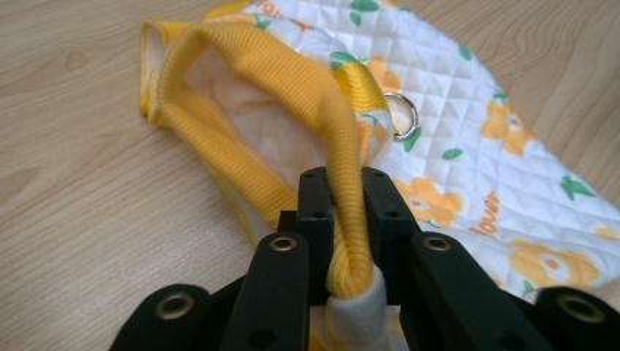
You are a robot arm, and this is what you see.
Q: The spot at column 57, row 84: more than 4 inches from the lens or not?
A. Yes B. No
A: A
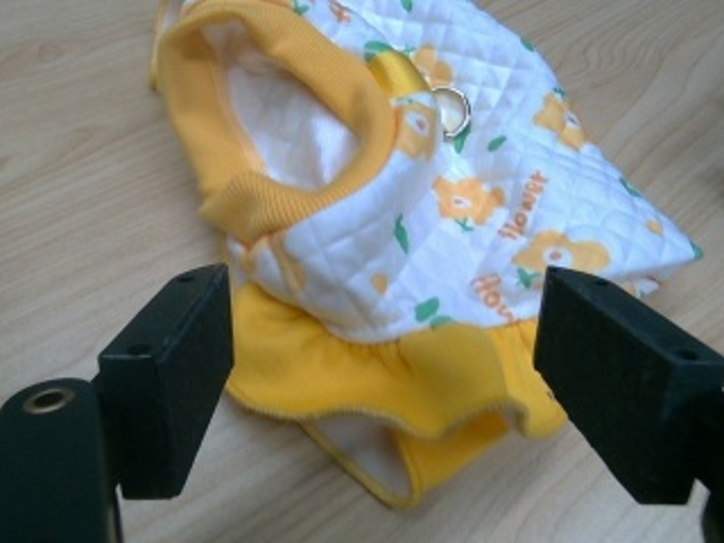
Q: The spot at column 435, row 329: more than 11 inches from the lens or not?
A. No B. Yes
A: A
